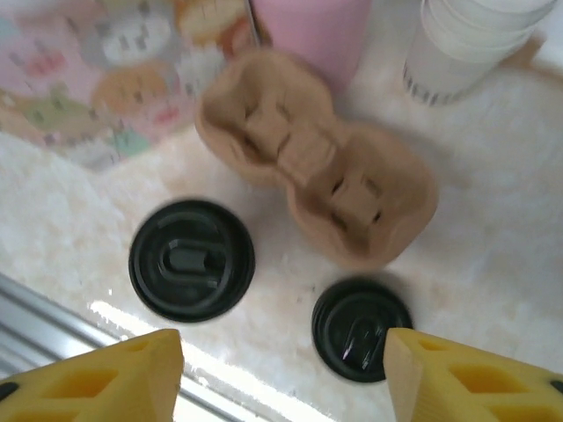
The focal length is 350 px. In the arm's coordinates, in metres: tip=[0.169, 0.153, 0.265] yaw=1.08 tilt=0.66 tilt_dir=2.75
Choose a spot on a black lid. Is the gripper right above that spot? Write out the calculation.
Black lid: at (192, 251)
Where the gripper would land: (303, 303)
Offset right in the image ≈ -0.071 m
Offset up in the image ≈ 0.040 m
Image right, in the arm's axes = (cos(yaw), sin(yaw)) = (cos(1.08), sin(1.08)) = (0.471, 0.882)
Image up, in the arm's axes = (-sin(yaw), cos(yaw)) = (-0.882, 0.471)
Move = offset right · image right + offset up · image up = -0.071 · (0.471, 0.882) + 0.040 · (-0.882, 0.471) = (-0.069, -0.044) m
New position = tip + move = (0.169, 0.153) + (-0.069, -0.044) = (0.100, 0.109) m
Distance to move = √((-0.069)² + (-0.044)²) = 0.082 m
Lined up (within 0.02 m)? 0.082 ≥ 0.02, so no
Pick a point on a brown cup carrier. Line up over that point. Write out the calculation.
Brown cup carrier: at (362, 195)
Where the gripper would land: (303, 303)
Offset right in the image ≈ 0.056 m
Offset up in the image ≈ 0.095 m
Image right, in the arm's axes = (cos(yaw), sin(yaw)) = (cos(1.08), sin(1.08)) = (0.471, 0.882)
Image up, in the arm's axes = (-sin(yaw), cos(yaw)) = (-0.882, 0.471)
Move = offset right · image right + offset up · image up = 0.056 · (0.471, 0.882) + 0.095 · (-0.882, 0.471) = (-0.057, 0.094) m
New position = tip + move = (0.169, 0.153) + (-0.057, 0.094) = (0.112, 0.247) m
Distance to move = √((-0.057)² + 0.094²) = 0.110 m
Already lined up (within 0.02 m)? 0.110 ≥ 0.02, so no
